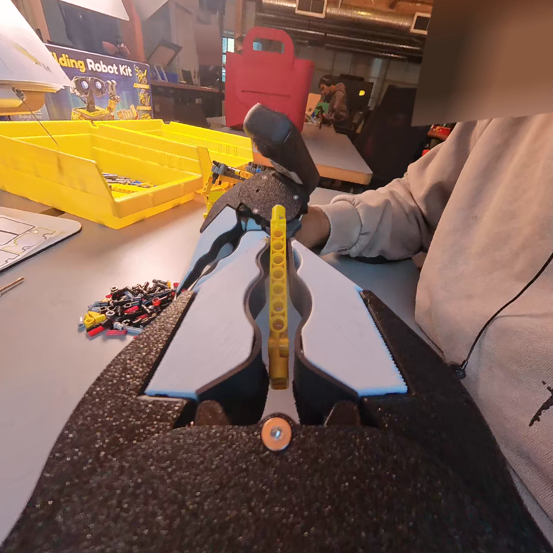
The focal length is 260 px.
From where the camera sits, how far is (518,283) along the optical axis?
0.649ft

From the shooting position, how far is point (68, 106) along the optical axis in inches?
20.91

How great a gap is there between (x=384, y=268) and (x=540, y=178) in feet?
0.75

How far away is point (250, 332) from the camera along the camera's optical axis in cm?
8.0

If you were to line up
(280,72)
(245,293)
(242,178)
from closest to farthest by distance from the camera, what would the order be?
(245,293)
(242,178)
(280,72)

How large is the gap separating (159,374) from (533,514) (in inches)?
10.22

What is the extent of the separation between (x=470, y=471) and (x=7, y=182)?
2.118 ft

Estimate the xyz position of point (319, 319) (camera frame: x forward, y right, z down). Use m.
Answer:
(0.085, 0.014, 0.014)

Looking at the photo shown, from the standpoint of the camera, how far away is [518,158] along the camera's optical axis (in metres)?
0.22

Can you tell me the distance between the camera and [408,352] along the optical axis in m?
0.07

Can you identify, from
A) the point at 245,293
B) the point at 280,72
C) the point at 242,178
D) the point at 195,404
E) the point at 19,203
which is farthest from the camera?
the point at 280,72

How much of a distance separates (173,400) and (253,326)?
29 millimetres

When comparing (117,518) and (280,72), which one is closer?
(117,518)

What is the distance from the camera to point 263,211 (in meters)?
0.27

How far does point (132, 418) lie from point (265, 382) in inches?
6.85

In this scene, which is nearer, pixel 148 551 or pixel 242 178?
pixel 148 551

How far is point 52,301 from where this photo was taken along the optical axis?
27.2 centimetres

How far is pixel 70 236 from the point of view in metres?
0.37

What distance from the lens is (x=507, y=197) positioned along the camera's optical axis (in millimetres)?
223

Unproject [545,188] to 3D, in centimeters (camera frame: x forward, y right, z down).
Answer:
(19.1, 20.6, -6.7)

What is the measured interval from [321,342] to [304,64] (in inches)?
46.64

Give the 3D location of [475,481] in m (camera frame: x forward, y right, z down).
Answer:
(0.049, 0.038, 0.039)

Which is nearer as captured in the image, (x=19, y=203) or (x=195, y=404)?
(x=195, y=404)
